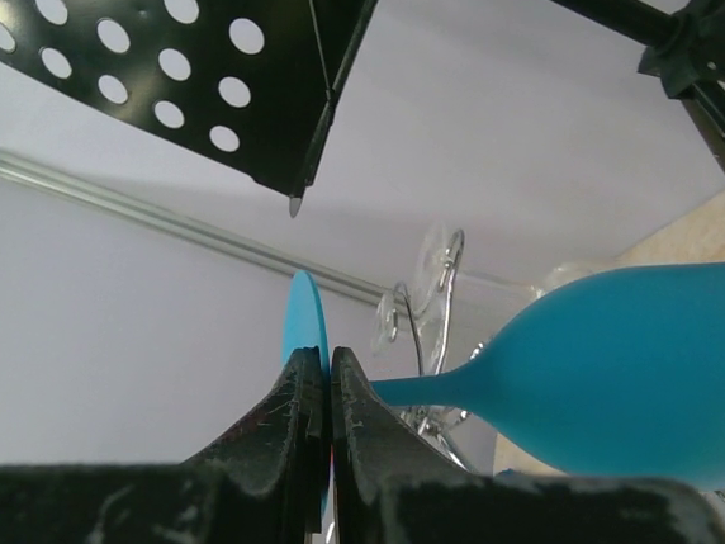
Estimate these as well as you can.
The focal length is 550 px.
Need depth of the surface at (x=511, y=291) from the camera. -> 0.891 m
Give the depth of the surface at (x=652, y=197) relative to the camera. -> 0.663 m
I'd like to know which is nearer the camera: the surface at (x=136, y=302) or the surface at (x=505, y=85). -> the surface at (x=505, y=85)
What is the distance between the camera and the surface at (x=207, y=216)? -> 0.924 m
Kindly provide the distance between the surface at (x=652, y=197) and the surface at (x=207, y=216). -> 0.661 m
